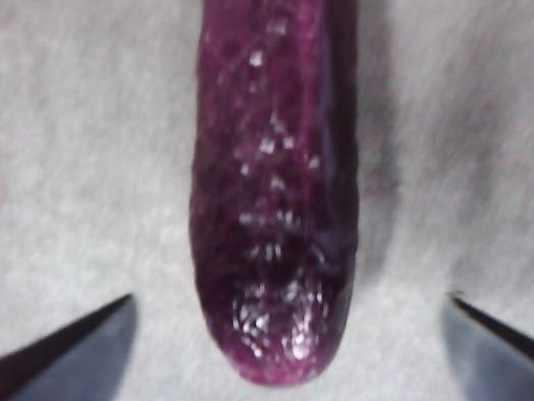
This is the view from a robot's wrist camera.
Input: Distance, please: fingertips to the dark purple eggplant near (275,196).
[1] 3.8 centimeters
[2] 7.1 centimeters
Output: [1]
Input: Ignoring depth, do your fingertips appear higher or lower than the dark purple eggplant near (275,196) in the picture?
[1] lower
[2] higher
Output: [1]
